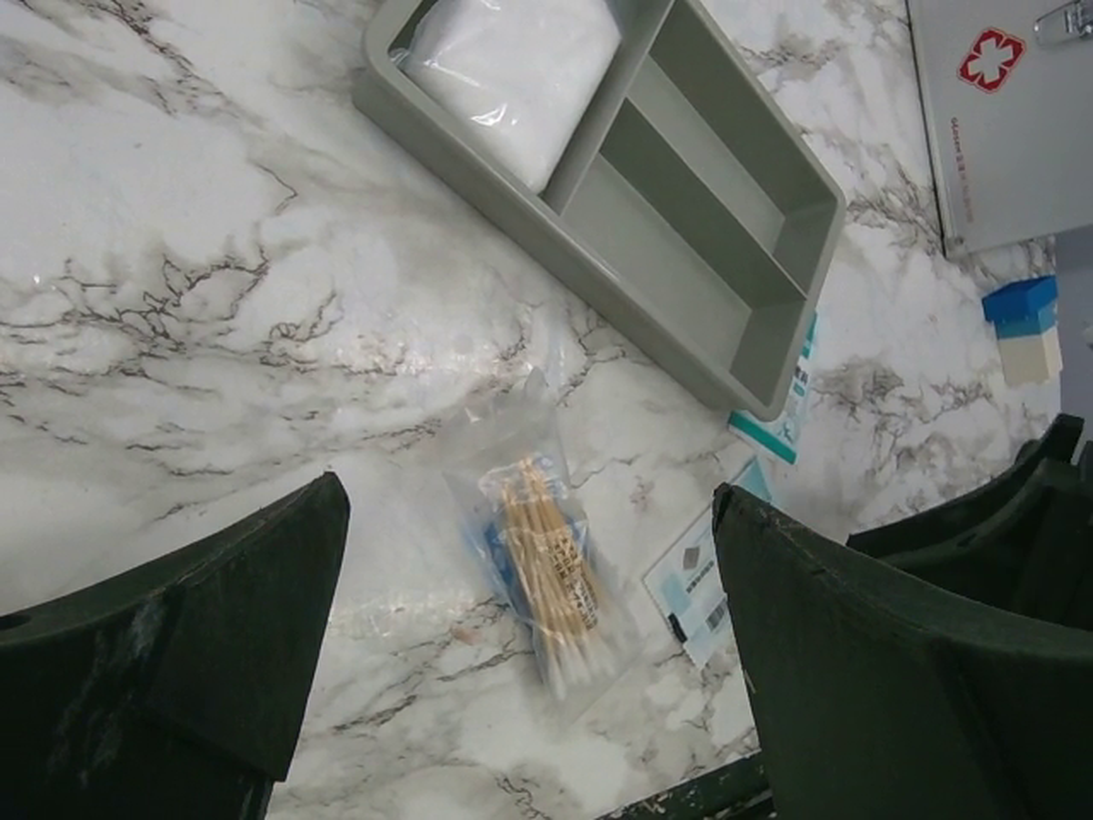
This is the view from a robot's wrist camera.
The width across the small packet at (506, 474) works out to 4.4cm.
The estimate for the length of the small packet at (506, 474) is 12.9cm.
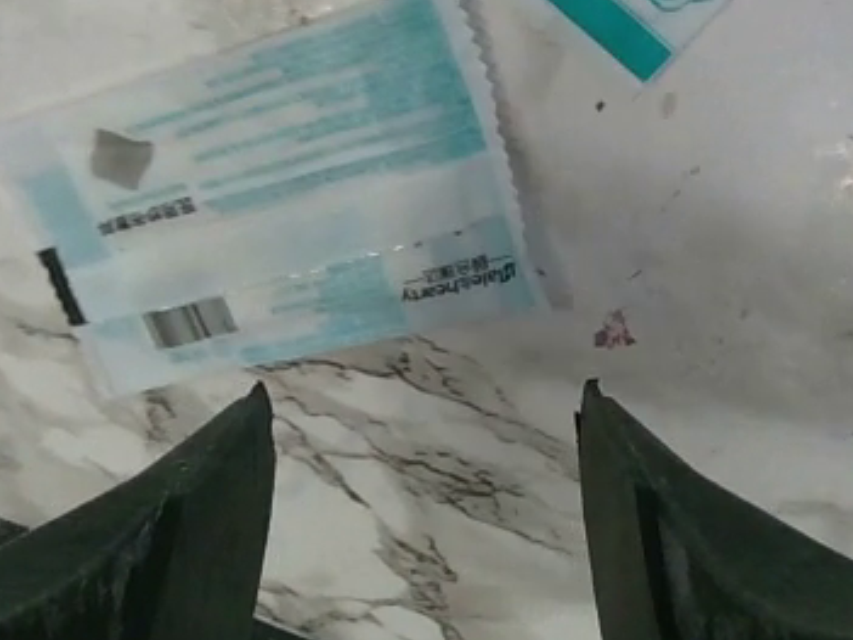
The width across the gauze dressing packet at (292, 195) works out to 5.9cm.
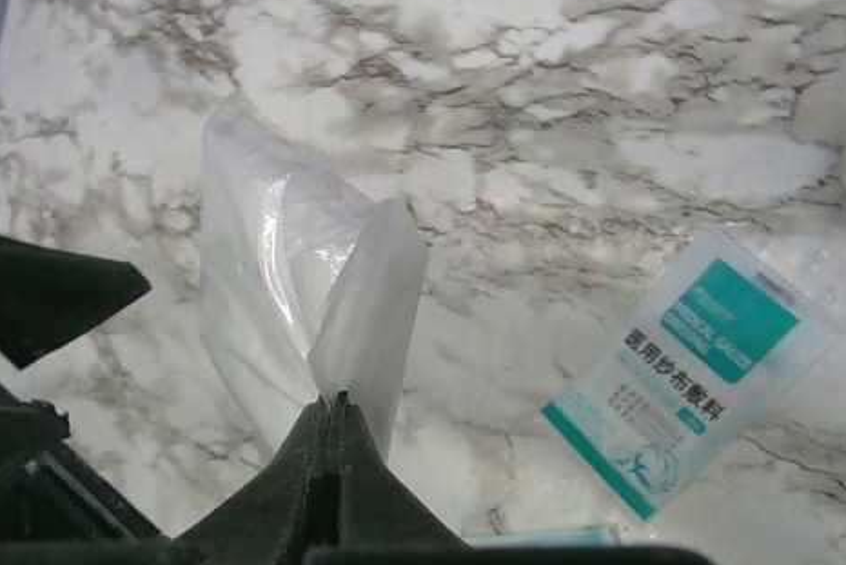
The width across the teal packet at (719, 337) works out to 5.7cm.
